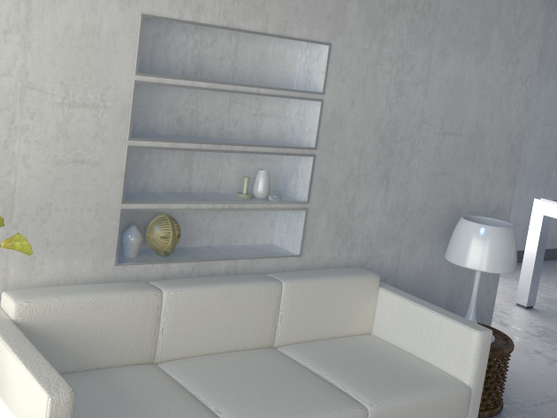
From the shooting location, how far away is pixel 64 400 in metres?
2.18

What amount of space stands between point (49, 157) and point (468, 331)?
5.92ft

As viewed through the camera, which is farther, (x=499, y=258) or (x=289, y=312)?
(x=499, y=258)

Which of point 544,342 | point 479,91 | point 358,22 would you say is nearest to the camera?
point 358,22

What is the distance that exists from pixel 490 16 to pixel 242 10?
1531 millimetres

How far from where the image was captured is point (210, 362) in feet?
10.1

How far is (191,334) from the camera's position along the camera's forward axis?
10.2 ft

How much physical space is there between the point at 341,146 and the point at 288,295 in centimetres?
77

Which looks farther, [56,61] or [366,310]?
[366,310]

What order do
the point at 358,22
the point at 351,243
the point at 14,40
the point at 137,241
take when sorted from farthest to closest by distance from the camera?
the point at 351,243, the point at 358,22, the point at 137,241, the point at 14,40

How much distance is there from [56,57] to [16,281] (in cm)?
83

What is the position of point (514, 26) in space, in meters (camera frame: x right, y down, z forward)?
(1.26, -0.98, 4.16)

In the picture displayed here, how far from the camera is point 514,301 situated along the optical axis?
6.02 meters

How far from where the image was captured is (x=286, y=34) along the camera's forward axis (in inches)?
131

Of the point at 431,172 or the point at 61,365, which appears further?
the point at 431,172

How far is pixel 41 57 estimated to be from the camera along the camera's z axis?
2.74 meters

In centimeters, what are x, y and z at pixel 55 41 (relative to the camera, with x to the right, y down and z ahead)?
(-79, -60, 276)

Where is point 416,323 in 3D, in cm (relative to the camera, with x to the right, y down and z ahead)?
(61, 51, 349)

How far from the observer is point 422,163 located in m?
3.99

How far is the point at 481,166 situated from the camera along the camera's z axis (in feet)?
14.0

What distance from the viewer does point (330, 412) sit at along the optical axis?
2810mm

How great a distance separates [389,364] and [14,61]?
6.24ft

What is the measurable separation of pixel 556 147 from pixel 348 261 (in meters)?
4.28
